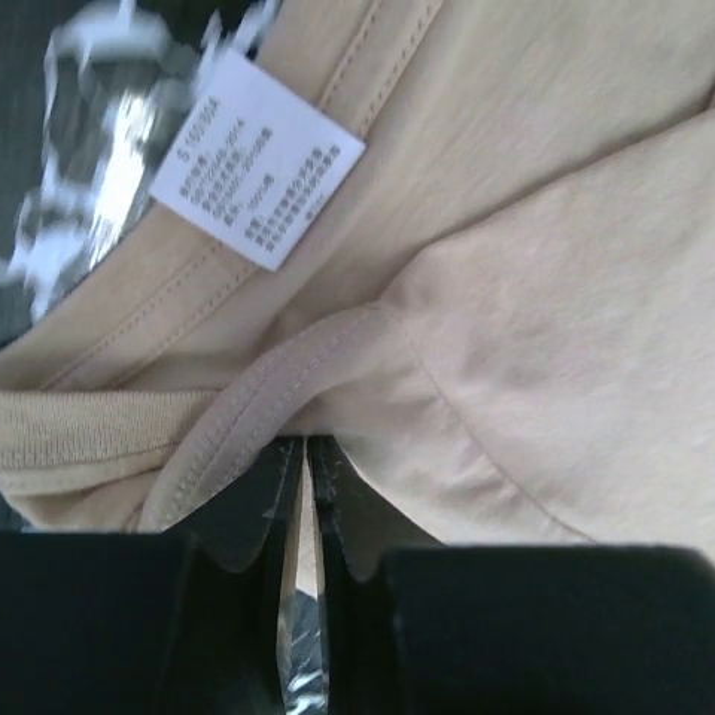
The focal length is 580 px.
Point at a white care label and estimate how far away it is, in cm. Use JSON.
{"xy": [255, 163], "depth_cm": 11.4}
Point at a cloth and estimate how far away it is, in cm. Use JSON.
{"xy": [526, 316], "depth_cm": 13.2}
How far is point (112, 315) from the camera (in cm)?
12.9
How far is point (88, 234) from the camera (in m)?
0.122
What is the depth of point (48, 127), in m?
0.110
